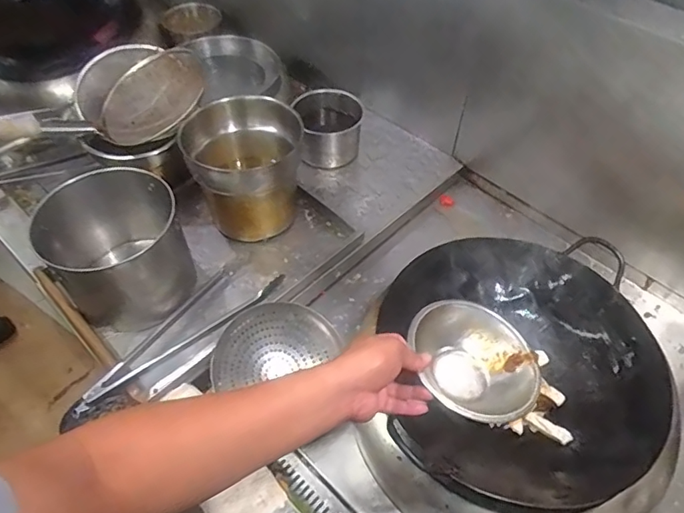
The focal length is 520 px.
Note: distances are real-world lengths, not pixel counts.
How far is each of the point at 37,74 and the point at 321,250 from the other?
3.148 ft

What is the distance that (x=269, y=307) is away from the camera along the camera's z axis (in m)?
0.957

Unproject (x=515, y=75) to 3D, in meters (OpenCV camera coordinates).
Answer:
(0.406, -0.422, 1.203)

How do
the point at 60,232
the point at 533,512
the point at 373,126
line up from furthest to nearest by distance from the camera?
the point at 373,126, the point at 60,232, the point at 533,512

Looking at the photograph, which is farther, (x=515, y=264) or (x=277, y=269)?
(x=277, y=269)

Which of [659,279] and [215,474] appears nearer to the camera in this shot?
[215,474]

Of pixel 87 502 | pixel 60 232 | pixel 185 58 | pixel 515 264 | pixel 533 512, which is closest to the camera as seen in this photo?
pixel 87 502

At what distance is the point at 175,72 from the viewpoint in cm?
120.1

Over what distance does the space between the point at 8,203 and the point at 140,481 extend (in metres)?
0.968

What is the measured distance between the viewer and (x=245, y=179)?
3.171 ft

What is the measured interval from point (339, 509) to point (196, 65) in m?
0.980

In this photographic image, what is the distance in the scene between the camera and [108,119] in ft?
3.649

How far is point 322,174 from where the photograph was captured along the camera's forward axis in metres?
1.245

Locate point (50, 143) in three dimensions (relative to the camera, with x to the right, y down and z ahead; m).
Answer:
(-0.749, -0.291, 1.349)

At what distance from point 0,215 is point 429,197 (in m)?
0.966

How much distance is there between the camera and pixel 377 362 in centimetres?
55.6

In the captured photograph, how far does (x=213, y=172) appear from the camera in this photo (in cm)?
96.2

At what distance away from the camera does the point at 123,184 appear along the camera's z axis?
3.246ft

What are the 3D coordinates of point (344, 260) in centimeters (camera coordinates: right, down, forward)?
(0.6, 0.9, 110.6)

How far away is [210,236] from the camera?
1095 millimetres

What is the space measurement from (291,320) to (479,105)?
733 mm

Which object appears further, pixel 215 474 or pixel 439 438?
pixel 439 438

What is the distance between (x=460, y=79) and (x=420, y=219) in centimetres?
37.4
